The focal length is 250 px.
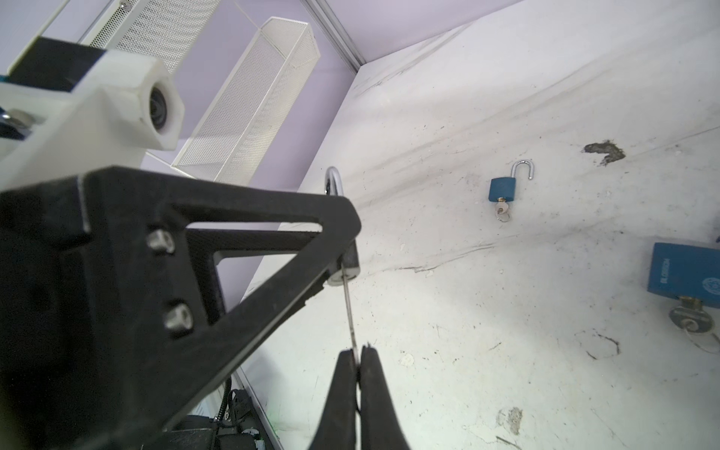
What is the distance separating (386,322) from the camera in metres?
0.314

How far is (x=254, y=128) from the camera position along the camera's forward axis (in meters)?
0.423

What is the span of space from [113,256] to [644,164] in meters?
0.355

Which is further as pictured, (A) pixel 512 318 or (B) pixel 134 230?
(A) pixel 512 318

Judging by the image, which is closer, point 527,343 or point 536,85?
point 527,343

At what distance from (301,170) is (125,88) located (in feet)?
1.830

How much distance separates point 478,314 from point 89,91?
30.5 centimetres

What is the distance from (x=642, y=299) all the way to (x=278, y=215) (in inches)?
10.57

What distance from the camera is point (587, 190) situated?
0.789 ft

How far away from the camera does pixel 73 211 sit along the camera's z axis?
0.063 metres

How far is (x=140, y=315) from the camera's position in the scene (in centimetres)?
5.8

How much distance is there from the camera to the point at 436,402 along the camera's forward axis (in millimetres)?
244

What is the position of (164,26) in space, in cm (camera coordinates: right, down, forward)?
(-26.0, -24.5, 34.4)

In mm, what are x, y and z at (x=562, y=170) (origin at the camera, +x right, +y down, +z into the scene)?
(214, -45, 261)

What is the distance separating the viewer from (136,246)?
0.064 meters

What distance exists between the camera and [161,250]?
0.224ft

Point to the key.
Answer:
[348, 308]

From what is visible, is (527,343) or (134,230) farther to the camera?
(527,343)
